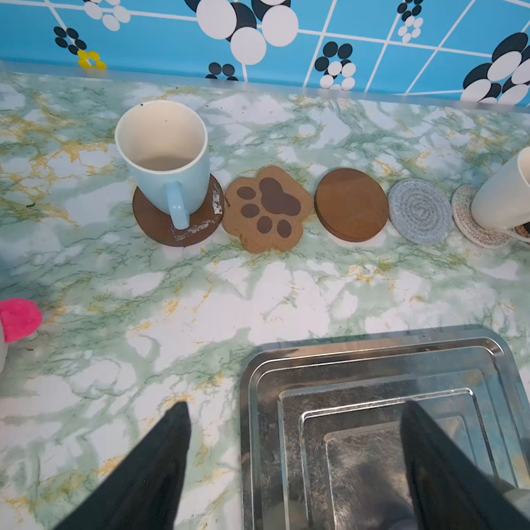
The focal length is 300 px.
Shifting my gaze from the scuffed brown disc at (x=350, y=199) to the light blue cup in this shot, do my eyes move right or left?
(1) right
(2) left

(2)

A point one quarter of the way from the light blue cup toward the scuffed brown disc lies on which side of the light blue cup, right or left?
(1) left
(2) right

(2)

